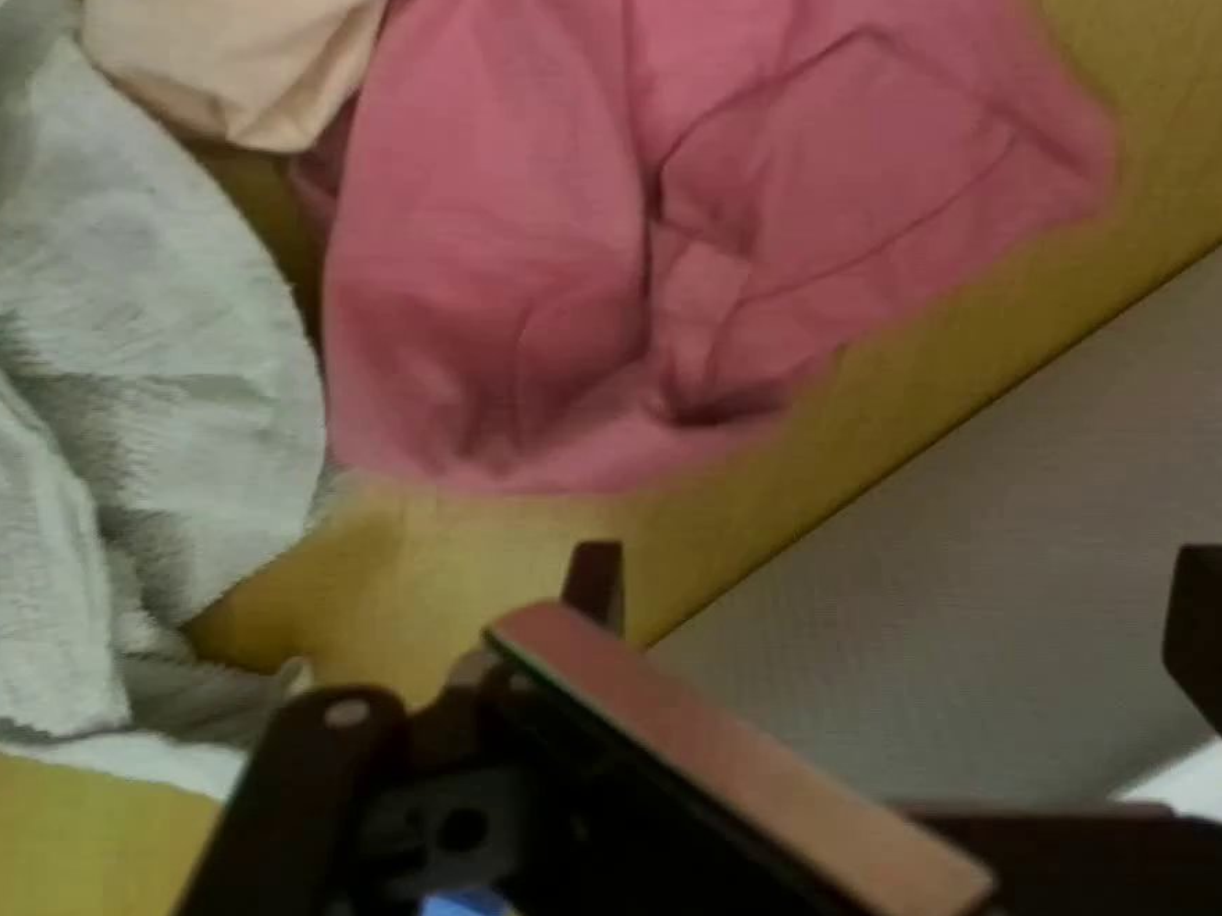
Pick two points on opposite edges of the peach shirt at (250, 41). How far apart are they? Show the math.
Physical span ~ 6.9 cm
Edges: (82, 41), (373, 41)
Span in the image = 373 - 82 = 291 px
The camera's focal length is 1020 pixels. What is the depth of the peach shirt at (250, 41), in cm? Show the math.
Depth = focal length * physical span / span in the image = 1020 * 6.9 / 291 = 24.2 cm
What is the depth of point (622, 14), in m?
0.262
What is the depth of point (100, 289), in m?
0.260
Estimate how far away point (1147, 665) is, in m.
0.224
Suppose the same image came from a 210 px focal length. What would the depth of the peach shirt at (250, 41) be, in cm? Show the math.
Depth = focal length * physical span / span in the image = 210 * 6.9 / 291 = 5.0 cm
